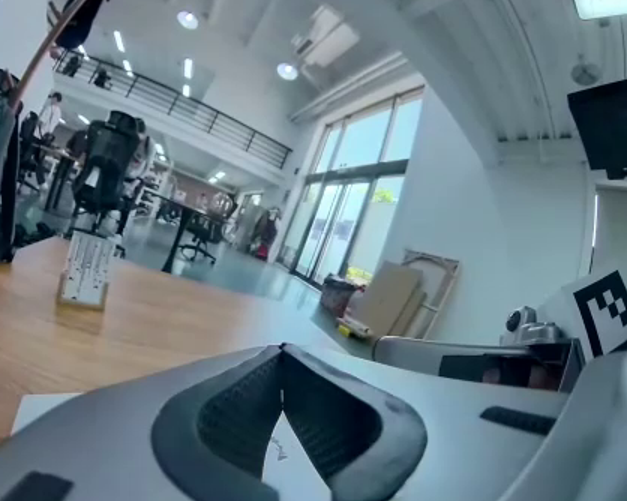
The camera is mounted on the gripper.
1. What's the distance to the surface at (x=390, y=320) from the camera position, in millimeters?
2544
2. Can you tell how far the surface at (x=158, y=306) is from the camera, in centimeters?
48.7
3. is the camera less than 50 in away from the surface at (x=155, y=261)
No.
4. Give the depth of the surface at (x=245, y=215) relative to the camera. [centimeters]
548.0
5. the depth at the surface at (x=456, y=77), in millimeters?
1463
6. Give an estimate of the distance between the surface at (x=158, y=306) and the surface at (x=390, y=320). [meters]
2.506
